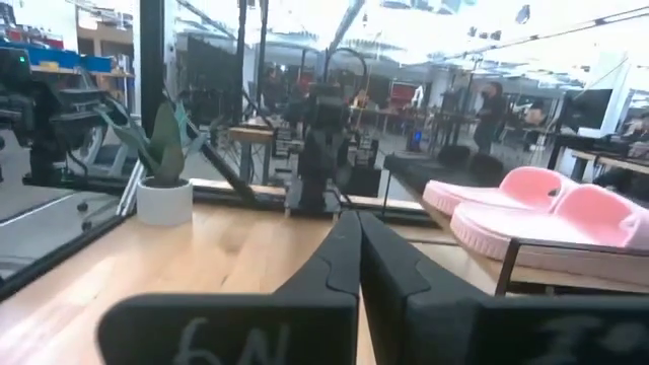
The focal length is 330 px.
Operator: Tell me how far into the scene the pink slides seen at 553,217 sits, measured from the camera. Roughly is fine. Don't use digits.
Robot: Thirty-four centimetres.
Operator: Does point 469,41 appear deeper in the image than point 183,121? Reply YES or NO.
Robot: YES.
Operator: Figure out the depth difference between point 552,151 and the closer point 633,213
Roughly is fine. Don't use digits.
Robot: Three hundred fifty-six centimetres.
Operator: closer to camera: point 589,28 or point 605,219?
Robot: Point 605,219.
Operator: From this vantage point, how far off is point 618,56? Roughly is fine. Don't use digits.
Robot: Three hundred forty-eight centimetres.
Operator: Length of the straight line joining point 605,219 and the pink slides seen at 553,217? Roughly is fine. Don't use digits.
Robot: Four centimetres.
